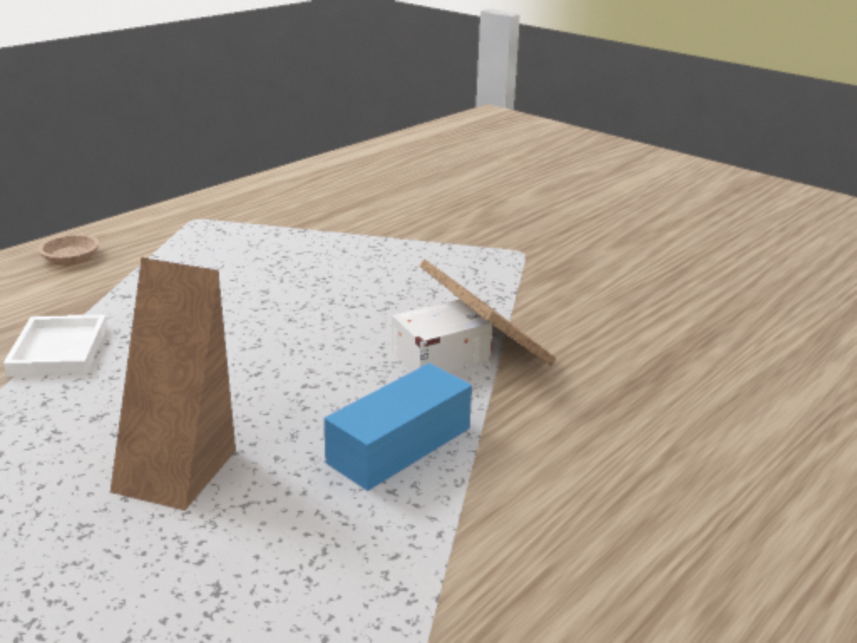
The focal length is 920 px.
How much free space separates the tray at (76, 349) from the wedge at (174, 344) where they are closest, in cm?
10

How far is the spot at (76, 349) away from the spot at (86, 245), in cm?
19

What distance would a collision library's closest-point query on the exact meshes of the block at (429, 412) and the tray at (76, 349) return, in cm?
21

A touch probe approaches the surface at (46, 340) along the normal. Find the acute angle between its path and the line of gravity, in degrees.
0

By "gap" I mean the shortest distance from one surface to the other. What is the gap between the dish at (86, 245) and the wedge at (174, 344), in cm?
29

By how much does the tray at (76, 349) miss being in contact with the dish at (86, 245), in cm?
11

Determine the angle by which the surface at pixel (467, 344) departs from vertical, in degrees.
0

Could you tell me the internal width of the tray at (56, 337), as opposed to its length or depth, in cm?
5

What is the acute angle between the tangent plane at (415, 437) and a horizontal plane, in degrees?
90

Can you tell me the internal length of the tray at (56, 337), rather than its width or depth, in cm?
6

